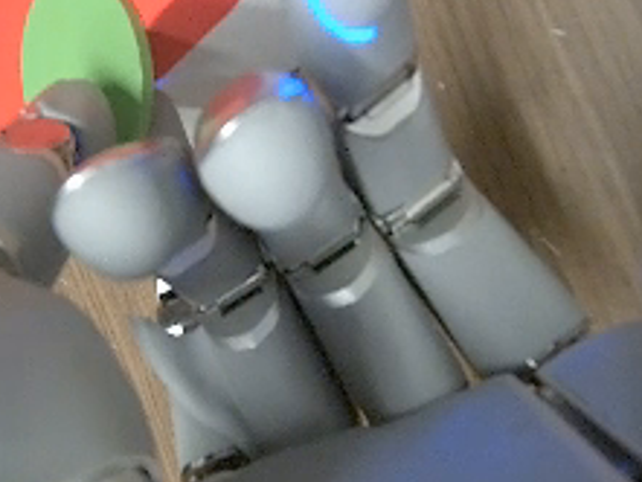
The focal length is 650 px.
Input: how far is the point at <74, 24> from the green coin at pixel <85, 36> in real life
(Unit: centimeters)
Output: ~0.4 cm
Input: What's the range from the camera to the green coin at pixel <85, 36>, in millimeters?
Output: ~143 mm
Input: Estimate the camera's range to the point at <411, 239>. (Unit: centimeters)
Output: ~9.8 cm
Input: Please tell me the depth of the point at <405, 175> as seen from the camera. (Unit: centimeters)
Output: ~9.4 cm
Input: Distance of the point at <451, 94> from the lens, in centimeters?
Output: ~18.8 cm
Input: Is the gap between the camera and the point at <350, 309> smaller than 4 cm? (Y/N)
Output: N
